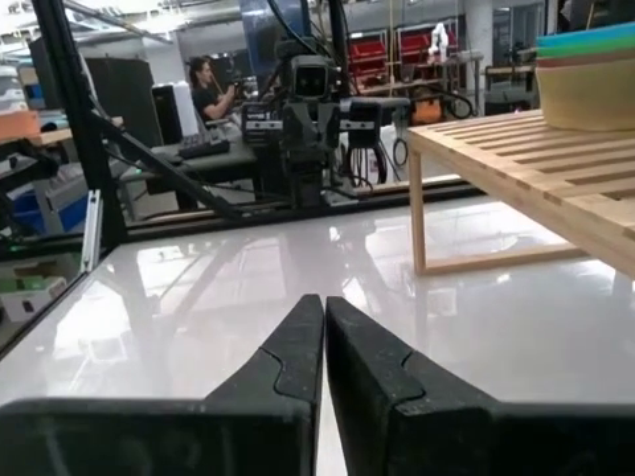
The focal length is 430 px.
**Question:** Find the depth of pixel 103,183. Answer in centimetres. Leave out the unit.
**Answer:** 72.3

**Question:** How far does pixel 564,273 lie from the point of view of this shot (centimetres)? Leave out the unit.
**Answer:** 50.2

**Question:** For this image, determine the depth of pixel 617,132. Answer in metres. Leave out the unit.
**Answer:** 0.325

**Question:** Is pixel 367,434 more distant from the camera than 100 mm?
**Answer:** nope

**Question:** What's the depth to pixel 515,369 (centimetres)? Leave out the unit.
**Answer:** 36.2

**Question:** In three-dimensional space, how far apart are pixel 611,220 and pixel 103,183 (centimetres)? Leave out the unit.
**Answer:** 73.9

